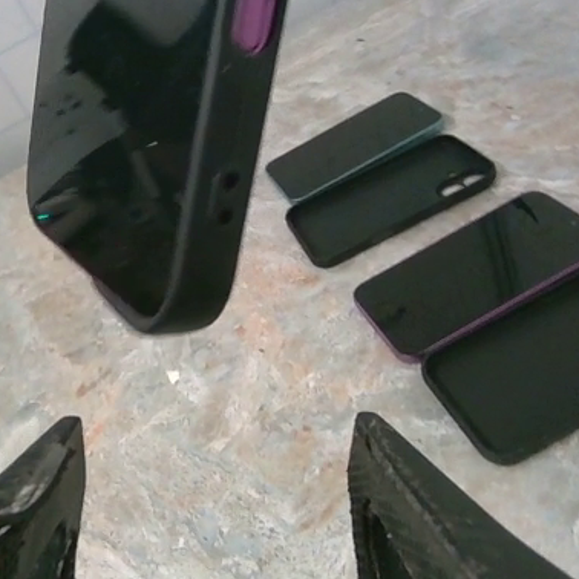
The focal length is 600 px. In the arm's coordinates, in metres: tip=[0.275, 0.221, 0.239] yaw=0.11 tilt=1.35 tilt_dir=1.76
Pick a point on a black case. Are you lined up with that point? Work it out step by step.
Black case: pixel (573, 356)
Where the gripper would land if lowered vertically: below the picture
Offset right in the picture: about 0.119 m
Offset up in the picture: about 0.152 m
Picture right, in the arm's axes = (cos(yaw), sin(yaw)) = (cos(0.11), sin(0.11)) = (0.994, 0.110)
Picture up, in the arm's axes = (-sin(yaw), cos(yaw)) = (-0.110, 0.994)
Move = offset right * picture right + offset up * picture up = 0.119 * (0.994, 0.110) + 0.152 * (-0.110, 0.994) = (0.102, 0.164) m
Target = tip + move = (0.275, 0.221) + (0.102, 0.164) = (0.377, 0.385) m
Distance to move = sqrt(0.102^2 + 0.164^2) = 0.193 m
Lined up (within 0.02 m)? 0.193 >= 0.02, so no
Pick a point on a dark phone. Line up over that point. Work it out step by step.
Dark phone: pixel (509, 256)
Where the gripper would land if lowered vertically: below the picture
Offset right in the picture: about 0.113 m
Offset up in the picture: about 0.225 m
Picture right, in the arm's axes = (cos(yaw), sin(yaw)) = (cos(0.11), sin(0.11)) = (0.994, 0.110)
Picture up, in the arm's axes = (-sin(yaw), cos(yaw)) = (-0.110, 0.994)
Move = offset right * picture right + offset up * picture up = 0.113 * (0.994, 0.110) + 0.225 * (-0.110, 0.994) = (0.088, 0.236) m
Target = tip + move = (0.275, 0.221) + (0.088, 0.236) = (0.363, 0.457) m
Distance to move = sqrt(0.088^2 + 0.236^2) = 0.252 m
Lined up before the move (within 0.02 m)? 0.252 >= 0.02, so no
